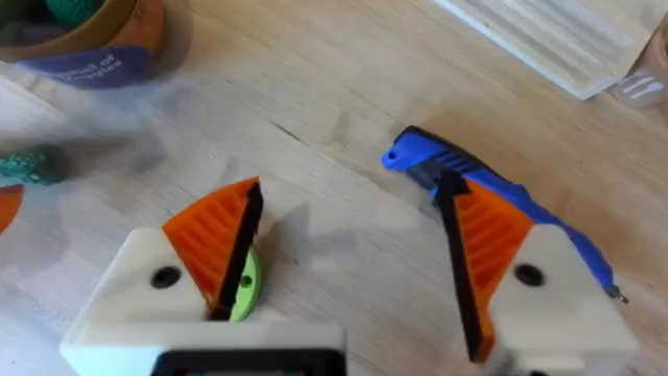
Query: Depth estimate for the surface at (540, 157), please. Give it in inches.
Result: 14.3 in.
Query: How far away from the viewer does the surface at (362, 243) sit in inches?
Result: 13.4 in.
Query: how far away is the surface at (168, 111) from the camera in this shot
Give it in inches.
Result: 14.3 in.
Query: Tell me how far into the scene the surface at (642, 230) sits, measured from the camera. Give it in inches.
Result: 13.8 in.
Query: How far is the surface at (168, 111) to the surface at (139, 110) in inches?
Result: 1.1 in.
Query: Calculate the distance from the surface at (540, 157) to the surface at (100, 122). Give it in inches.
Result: 16.4 in.
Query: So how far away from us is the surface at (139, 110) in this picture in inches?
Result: 14.3 in.
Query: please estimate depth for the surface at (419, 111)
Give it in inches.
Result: 14.6 in.
